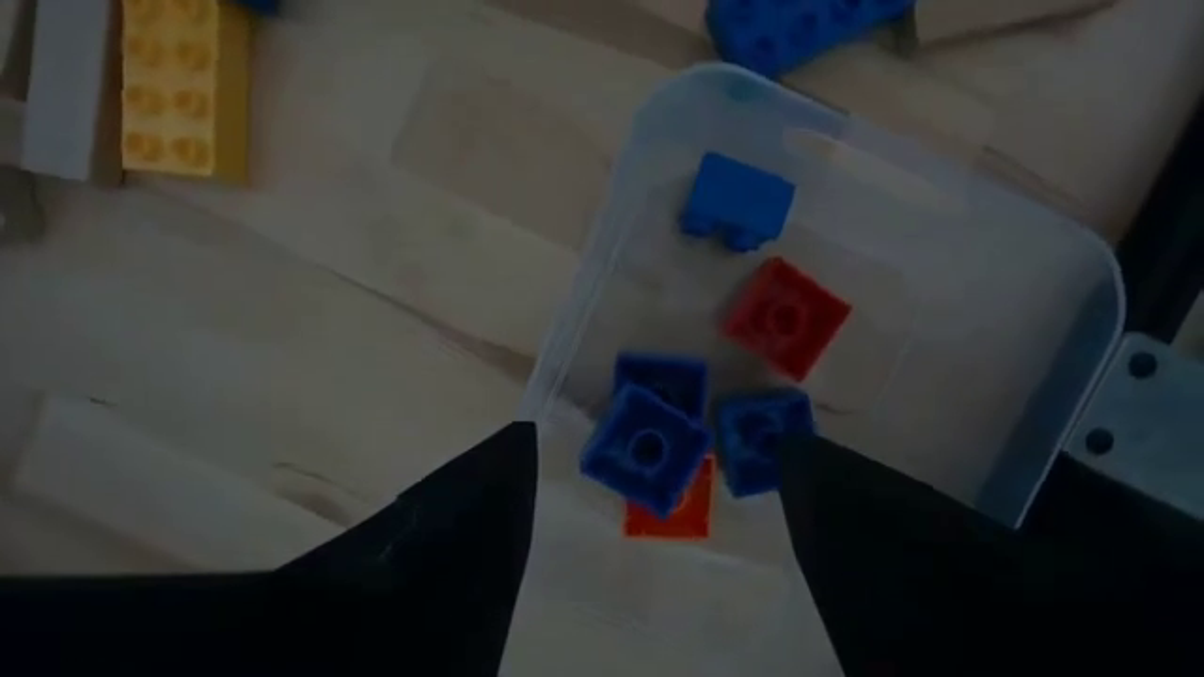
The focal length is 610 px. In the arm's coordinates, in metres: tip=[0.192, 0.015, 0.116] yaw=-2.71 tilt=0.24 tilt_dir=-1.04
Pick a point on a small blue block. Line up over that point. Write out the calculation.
Small blue block: pixel (759, 420)
Spot straight below the gripper: (644, 357)
Gap right in the picture ≈ 0.041 m
Gap up in the picture ≈ -0.023 m
Picture right, in the arm's axes = (cos(yaw), sin(yaw)) = (cos(-2.71), sin(-2.71)) = (-0.908, -0.418)
Picture up, in the arm's axes = (-sin(yaw), cos(yaw)) = (0.418, -0.908)
Move = gap right × picture right + gap up × picture up = 0.041 × (-0.908, -0.418) + (-0.023) × (0.418, -0.908) = (-0.047, 0.004) m
Target = tip + move = (0.192, 0.015) + (-0.047, 0.004) = (0.145, 0.019) m
Length of the move = √((-0.047)² + 0.004²) = 0.047 m
Lined up already (within 0.02 m)? 0.047 ≥ 0.02, so no
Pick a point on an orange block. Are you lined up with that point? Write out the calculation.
Orange block: pixel (687, 525)
Spot straight below the gripper: (644, 357)
Gap right in the picture ≈ 0.017 m
Gap up in the picture ≈ -0.062 m
Picture right, in the arm's axes = (cos(yaw), sin(yaw)) = (cos(-2.71), sin(-2.71)) = (-0.908, -0.418)
Picture up, in the arm's axes = (-sin(yaw), cos(yaw)) = (0.418, -0.908)
Move = gap right × picture right + gap up × picture up = 0.017 × (-0.908, -0.418) + (-0.062) × (0.418, -0.908) = (-0.041, 0.049) m
Target = tip + move = (0.192, 0.015) + (-0.041, 0.049) = (0.151, 0.064) m
Length of the move = √((-0.041)² + 0.049²) = 0.064 m
Lined up (within 0.02 m)? 0.064 ≥ 0.02, so no
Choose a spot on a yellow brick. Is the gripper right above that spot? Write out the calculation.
Yellow brick: pixel (185, 36)
Spot straight below the gripper: (644, 357)
Gap right in the picture ≈ -0.158 m
Gap up in the picture ≈ 0.108 m
Picture right, in the arm's axes = (cos(yaw), sin(yaw)) = (cos(-2.71), sin(-2.71)) = (-0.908, -0.418)
Picture up, in the arm's axes = (-sin(yaw), cos(yaw)) = (0.418, -0.908)
Move = gap right × picture right + gap up × picture up = -0.158 × (-0.908, -0.418) + 0.108 × (0.418, -0.908) = (0.189, -0.032) m
Target = tip + move = (0.192, 0.015) + (0.189, -0.032) = (0.381, -0.017) m
Length of the move = √(0.189² + (-0.032)²) = 0.192 m
Lined up (within 0.02 m)? 0.192 ≥ 0.02, so no
